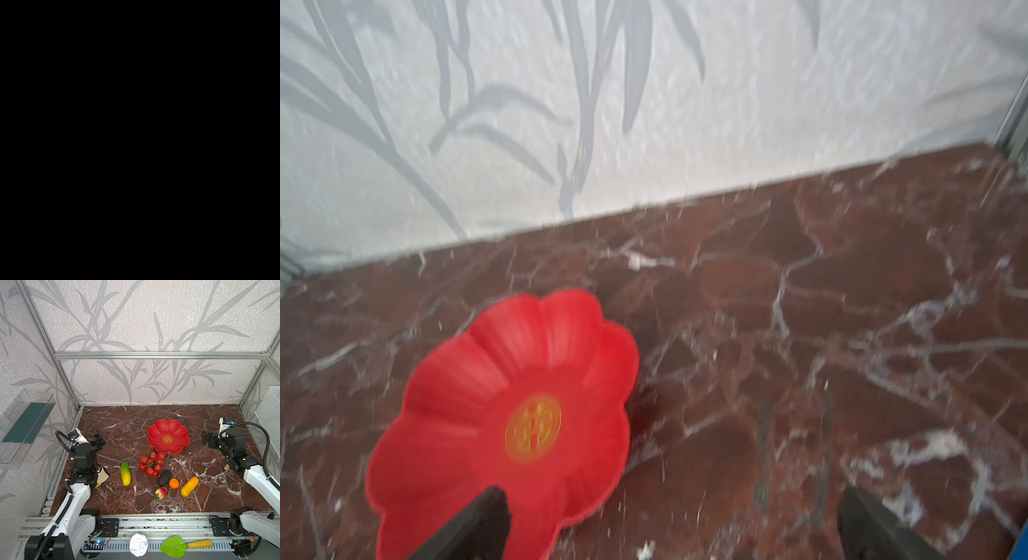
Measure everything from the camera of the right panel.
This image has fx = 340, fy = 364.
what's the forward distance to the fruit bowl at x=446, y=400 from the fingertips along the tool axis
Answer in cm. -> 21.6 cm or so.
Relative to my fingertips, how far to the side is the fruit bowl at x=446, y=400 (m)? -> 0.226 m left or so.
